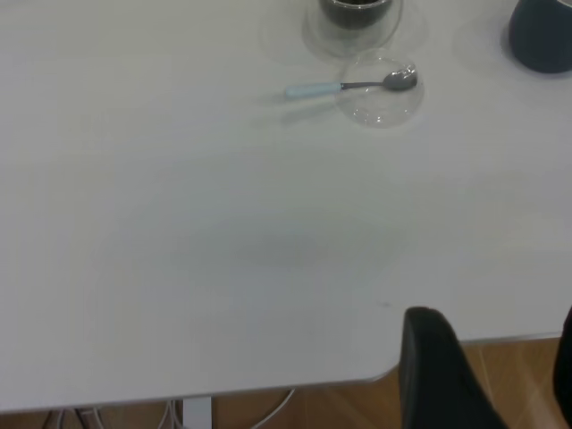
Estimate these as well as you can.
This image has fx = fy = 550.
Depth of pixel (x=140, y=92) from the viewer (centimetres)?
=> Roughly 57.5 centimetres.
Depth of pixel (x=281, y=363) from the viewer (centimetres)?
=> Roughly 45.7 centimetres.
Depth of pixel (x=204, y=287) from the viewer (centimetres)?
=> Roughly 48.6 centimetres.
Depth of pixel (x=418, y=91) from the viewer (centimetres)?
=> Roughly 57.1 centimetres.
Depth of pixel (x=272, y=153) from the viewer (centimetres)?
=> Roughly 54.3 centimetres.
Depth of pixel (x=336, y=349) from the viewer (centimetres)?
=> Roughly 46.2 centimetres.
